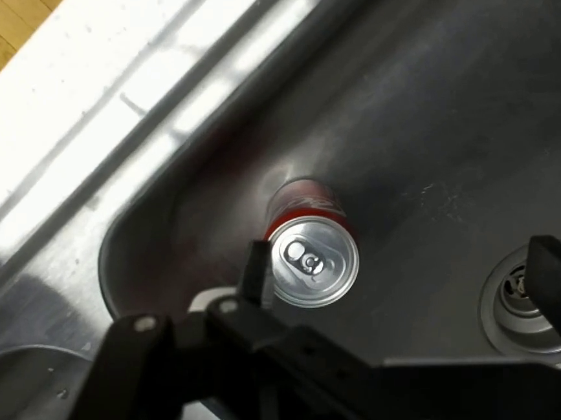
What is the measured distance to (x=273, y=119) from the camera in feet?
1.137

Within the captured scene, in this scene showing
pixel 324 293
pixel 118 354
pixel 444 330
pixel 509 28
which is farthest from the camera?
pixel 444 330

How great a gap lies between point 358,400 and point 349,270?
0.188 metres

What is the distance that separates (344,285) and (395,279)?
12.8 cm

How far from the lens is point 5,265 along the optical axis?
0.778 feet

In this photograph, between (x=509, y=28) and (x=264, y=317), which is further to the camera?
(x=509, y=28)

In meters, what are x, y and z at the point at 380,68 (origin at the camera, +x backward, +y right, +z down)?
(-0.337, 0.072, -0.102)

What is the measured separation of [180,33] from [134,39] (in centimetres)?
2.1

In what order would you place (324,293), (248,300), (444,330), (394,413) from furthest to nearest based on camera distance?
(444,330) → (324,293) → (248,300) → (394,413)

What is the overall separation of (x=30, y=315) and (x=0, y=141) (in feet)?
0.291

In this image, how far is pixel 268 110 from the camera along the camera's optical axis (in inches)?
13.59

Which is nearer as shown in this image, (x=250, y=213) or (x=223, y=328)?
(x=223, y=328)

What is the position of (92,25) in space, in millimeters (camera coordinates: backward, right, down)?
(-211, -81, -80)

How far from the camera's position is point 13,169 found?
227 mm

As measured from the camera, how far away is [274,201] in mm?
343

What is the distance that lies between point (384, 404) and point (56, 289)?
0.214m

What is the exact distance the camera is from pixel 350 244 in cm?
26.1

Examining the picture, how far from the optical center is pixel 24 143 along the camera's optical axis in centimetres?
22.4

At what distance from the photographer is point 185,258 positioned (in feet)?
1.192

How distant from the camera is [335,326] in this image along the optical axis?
38.7 centimetres

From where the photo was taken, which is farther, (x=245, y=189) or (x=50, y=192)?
(x=245, y=189)

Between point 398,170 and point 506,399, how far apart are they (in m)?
0.282

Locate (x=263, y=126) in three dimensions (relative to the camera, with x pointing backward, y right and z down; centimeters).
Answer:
(-34.8, -1.2, -6.1)
